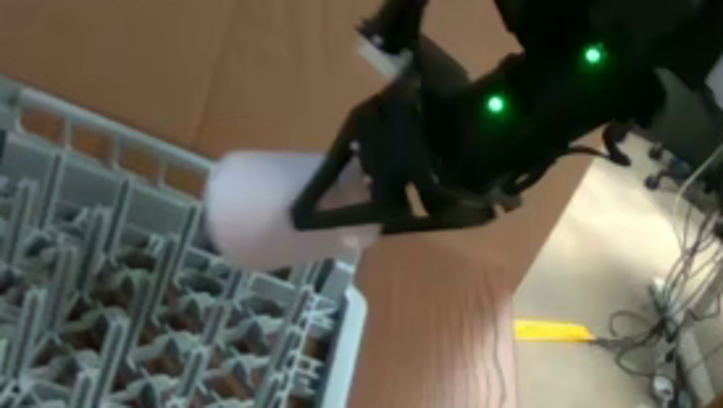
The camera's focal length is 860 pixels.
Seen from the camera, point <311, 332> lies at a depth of 0.78 meters.
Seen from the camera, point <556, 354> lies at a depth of 2.54 meters.
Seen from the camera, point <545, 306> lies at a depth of 2.72 meters.
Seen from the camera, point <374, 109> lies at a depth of 0.46 meters.
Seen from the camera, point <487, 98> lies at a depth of 0.45 meters.
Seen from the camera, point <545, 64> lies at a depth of 0.43 meters.
